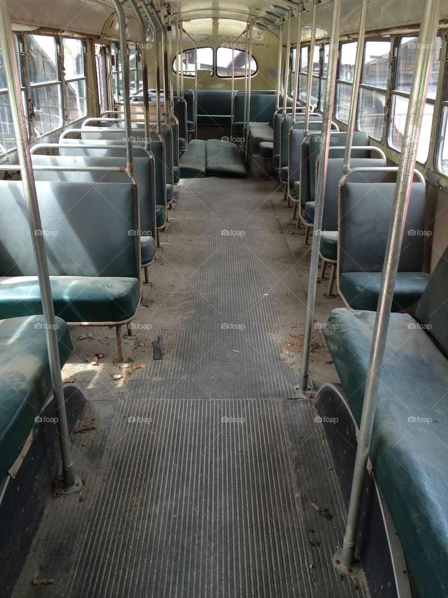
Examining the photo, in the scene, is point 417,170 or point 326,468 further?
point 417,170

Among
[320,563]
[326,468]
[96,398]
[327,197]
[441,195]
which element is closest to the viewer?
[320,563]

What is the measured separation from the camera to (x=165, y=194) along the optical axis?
5359mm

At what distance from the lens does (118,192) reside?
3441 millimetres

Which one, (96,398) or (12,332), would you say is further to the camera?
(96,398)

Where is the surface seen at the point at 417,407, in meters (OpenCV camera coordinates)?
(0.75, 0.42, 2.03)

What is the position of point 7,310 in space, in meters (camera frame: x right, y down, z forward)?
(-1.26, 0.07, 3.07)

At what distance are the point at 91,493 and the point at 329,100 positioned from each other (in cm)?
206

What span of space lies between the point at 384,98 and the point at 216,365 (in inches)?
135

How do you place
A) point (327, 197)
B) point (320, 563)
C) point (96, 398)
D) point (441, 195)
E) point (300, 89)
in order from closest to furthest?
point (320, 563) → point (96, 398) → point (441, 195) → point (327, 197) → point (300, 89)

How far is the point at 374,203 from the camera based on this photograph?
11.9ft

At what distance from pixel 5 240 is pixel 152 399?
1.50 metres

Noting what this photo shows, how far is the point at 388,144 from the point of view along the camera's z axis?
5.15 m

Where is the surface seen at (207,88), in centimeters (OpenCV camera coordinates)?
(-39, -505, 1260)

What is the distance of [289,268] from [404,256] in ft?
5.28

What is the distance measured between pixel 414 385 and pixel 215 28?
38.3 feet

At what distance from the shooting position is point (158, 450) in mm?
2605

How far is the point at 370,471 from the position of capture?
6.29ft

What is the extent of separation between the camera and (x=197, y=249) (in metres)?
5.62

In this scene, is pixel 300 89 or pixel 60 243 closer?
pixel 60 243

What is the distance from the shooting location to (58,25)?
5.61m

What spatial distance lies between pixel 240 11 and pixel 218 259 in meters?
6.68

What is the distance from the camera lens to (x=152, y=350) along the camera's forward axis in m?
3.58
